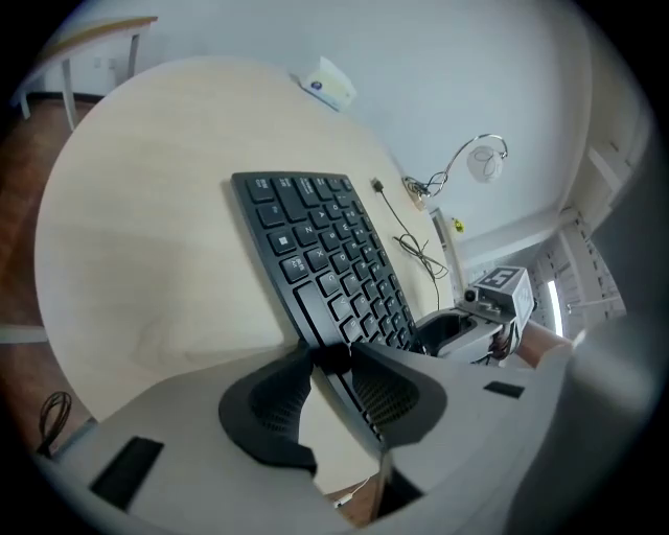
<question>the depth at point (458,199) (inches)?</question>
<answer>Looks like 54.1in.</answer>
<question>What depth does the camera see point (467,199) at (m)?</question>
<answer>Roughly 1.347m.</answer>
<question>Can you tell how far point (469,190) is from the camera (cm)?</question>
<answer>Maybe 122.9cm.</answer>
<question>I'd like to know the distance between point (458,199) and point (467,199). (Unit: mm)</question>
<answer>122mm</answer>
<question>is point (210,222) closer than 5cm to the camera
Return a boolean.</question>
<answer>False</answer>
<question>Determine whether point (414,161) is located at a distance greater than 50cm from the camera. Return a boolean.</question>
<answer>True</answer>
